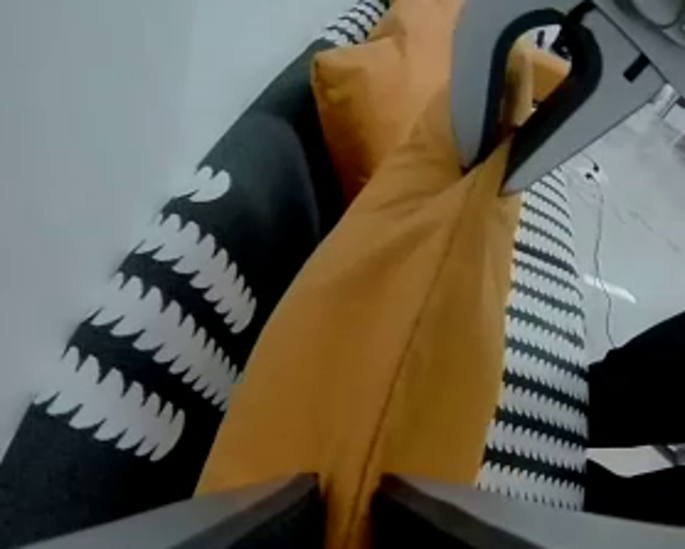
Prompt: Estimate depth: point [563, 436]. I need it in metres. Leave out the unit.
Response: 0.533

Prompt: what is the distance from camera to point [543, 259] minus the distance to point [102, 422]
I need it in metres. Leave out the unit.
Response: 0.545

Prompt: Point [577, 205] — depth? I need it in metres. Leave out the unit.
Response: 1.534

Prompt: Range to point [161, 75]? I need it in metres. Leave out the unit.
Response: 0.262

